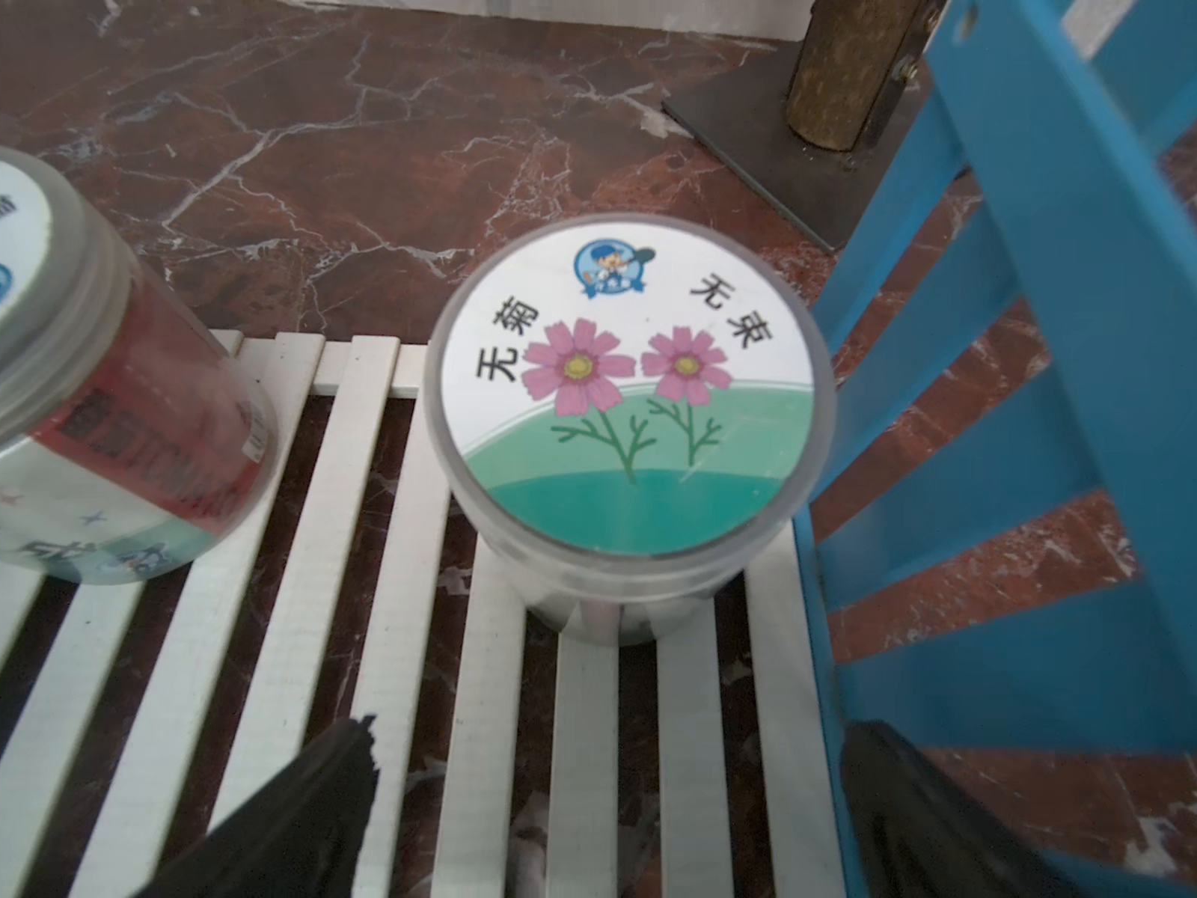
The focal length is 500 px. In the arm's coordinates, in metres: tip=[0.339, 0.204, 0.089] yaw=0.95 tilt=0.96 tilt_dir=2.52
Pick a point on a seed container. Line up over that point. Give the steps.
Seed container: pixel (633, 389)
Where the gripper would land: (609, 743)
Gap right in the image ~ 0.004 m
Gap up in the image ~ 0.058 m
Image right, in the arm's axes = (cos(yaw), sin(yaw)) = (cos(0.95), sin(0.95)) = (0.582, 0.813)
Image up, in the arm's axes = (-sin(yaw), cos(yaw)) = (-0.813, 0.582)
Move = gap right * image right + gap up * image up = 0.004 * (0.582, 0.813) + 0.058 * (-0.813, 0.582) = (-0.045, 0.037) m
Target = tip + move = (0.339, 0.204) + (-0.045, 0.037) = (0.294, 0.241) m
Length of the move = sqrt((-0.045)**2 + 0.037**2) = 0.058 m
Lined up before moving (within 0.02 m)? 0.058 >= 0.02, so no
